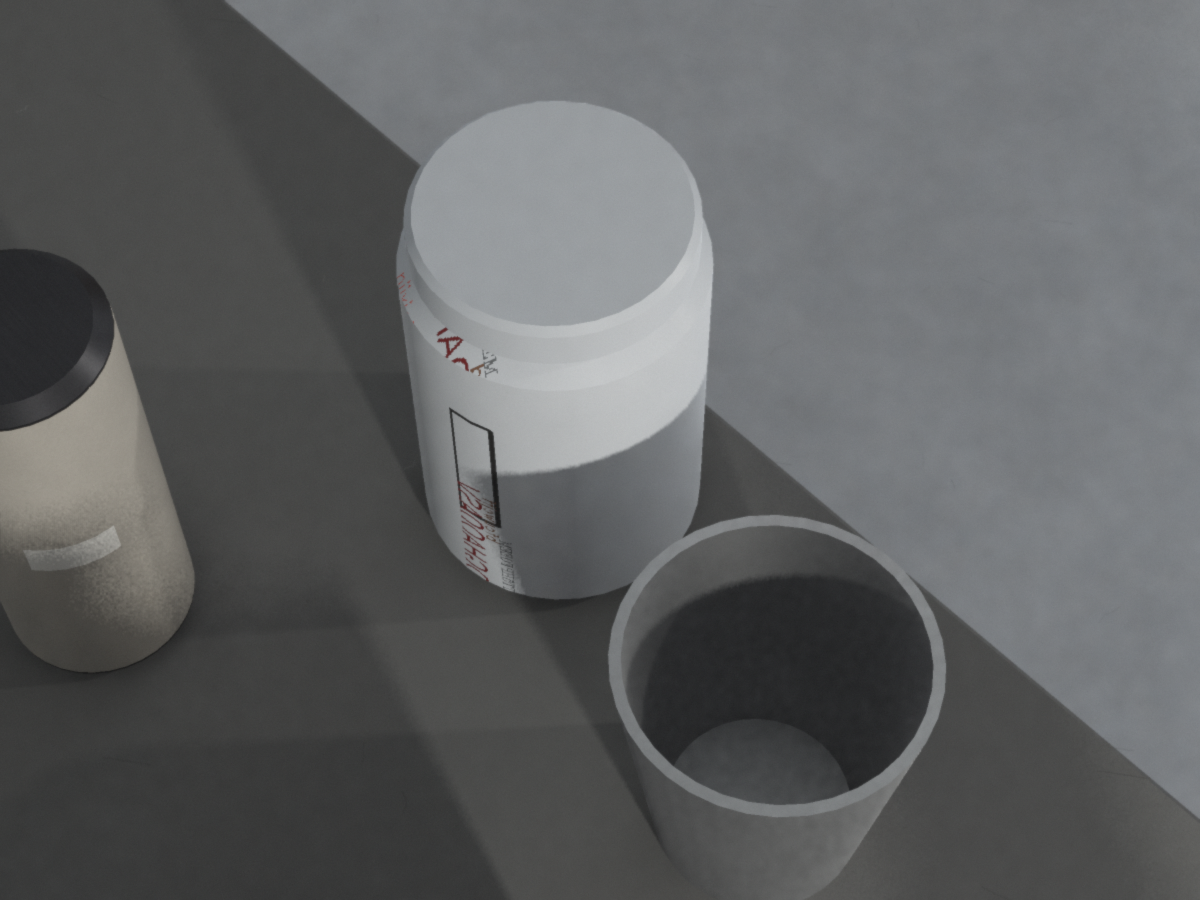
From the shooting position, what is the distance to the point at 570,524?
0.61 metres

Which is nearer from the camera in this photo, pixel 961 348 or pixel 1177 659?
pixel 1177 659

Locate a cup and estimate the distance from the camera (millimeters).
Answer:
(772, 699), 624 millimeters

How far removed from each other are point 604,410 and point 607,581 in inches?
3.48

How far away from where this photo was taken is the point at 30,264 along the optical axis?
0.55 meters

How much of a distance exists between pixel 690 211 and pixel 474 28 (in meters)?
1.09

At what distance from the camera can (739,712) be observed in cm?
62.8

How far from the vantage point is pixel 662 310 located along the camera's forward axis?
55.6cm

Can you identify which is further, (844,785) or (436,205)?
(844,785)

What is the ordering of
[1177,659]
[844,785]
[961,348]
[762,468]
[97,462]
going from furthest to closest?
1. [961,348]
2. [1177,659]
3. [762,468]
4. [844,785]
5. [97,462]

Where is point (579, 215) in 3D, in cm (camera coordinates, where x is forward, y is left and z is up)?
(56.3, 0.5, 5.8)

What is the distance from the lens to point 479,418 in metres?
0.58

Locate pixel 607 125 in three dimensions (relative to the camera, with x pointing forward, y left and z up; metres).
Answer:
(0.578, -0.002, 0.082)

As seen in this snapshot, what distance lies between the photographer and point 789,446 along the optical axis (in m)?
1.43

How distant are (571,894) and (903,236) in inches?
38.23

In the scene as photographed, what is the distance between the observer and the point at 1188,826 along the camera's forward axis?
2.029 ft

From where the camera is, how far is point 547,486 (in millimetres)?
598

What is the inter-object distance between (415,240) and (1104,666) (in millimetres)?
880
